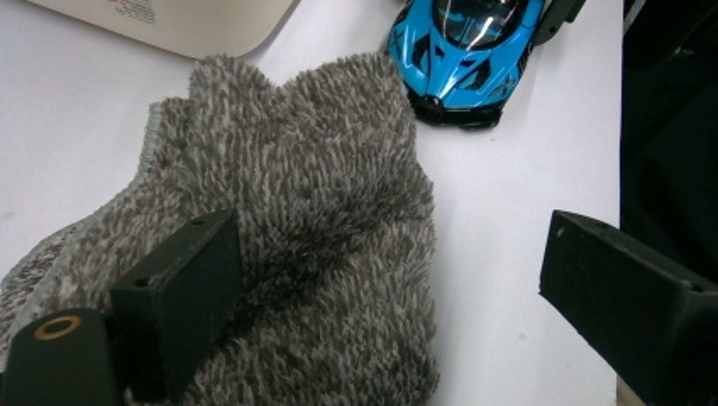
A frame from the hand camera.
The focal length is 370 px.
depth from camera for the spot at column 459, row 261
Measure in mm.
160 mm.
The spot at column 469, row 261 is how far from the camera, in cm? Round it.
16 cm.
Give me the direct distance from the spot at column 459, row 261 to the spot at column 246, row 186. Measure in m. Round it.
0.10 m.
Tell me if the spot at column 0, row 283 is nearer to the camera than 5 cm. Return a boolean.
False
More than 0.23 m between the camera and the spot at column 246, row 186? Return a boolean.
False
